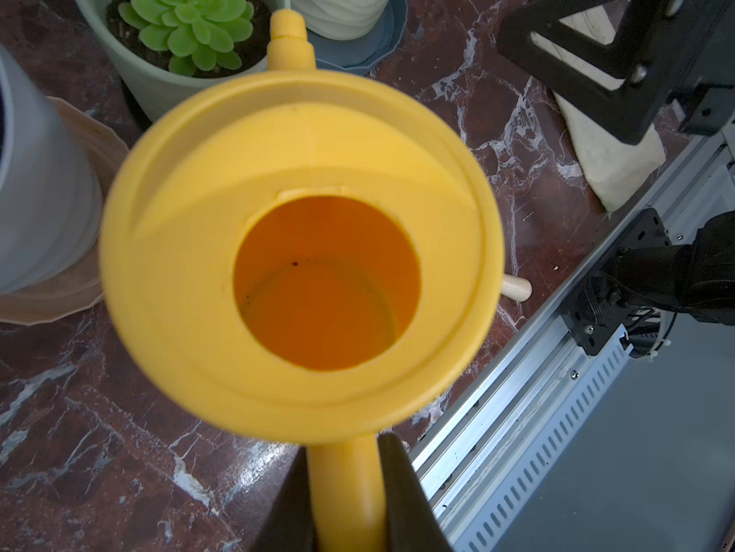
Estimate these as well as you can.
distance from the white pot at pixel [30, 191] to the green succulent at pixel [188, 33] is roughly 4.2 inches
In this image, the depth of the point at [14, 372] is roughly 7.4 inches.
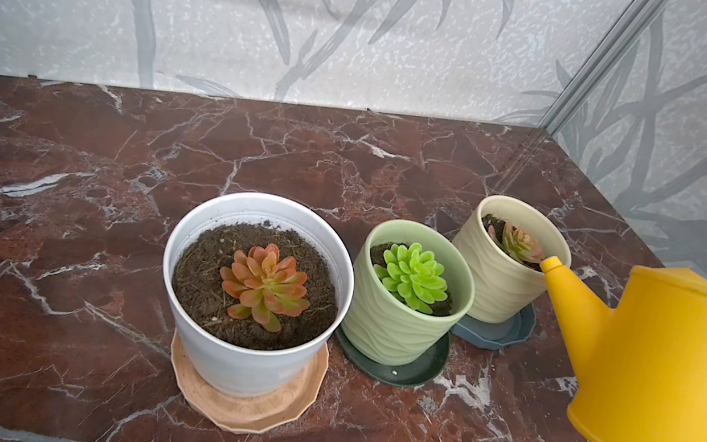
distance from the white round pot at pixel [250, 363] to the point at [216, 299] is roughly 2.1 inches
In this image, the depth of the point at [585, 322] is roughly 12.7 inches.
